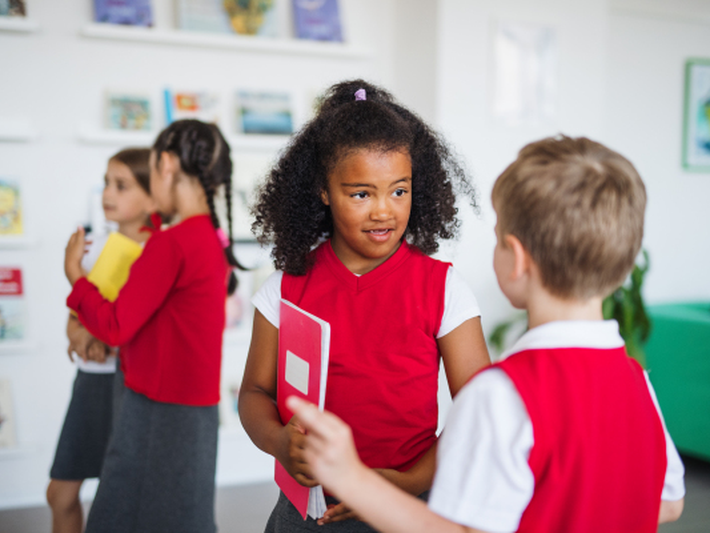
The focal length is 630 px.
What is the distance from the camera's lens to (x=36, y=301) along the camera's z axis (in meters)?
2.71

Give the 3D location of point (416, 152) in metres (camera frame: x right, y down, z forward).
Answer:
(0.11, -0.21, 1.15)

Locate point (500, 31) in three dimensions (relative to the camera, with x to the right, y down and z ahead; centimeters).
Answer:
(67, -109, 289)

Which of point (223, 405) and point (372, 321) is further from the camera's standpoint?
point (223, 405)

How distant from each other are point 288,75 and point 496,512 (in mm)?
2658

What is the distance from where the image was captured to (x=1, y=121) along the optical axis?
8.55 feet

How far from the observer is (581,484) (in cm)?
69

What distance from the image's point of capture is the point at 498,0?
2.89 meters

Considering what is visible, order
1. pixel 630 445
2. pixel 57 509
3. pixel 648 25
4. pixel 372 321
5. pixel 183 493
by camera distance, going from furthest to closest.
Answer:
pixel 648 25 → pixel 57 509 → pixel 183 493 → pixel 372 321 → pixel 630 445

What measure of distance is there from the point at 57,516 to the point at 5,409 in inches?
39.1

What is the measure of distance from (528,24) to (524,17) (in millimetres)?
36

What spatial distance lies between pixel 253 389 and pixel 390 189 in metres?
0.43

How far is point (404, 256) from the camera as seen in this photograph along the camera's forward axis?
1099mm

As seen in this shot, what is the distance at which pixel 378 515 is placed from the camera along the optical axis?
69cm

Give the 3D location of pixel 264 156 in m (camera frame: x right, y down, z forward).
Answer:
(-0.43, -0.52, 2.99)

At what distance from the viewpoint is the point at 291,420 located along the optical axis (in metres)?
0.97

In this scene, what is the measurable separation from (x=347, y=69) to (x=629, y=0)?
5.76 ft

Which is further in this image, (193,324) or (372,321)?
(193,324)

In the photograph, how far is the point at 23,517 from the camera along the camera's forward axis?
254 cm

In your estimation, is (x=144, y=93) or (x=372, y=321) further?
(x=144, y=93)

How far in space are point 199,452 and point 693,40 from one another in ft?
12.2

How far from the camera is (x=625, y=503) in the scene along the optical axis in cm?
72

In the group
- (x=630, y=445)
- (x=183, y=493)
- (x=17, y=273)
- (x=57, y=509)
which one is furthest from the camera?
(x=17, y=273)
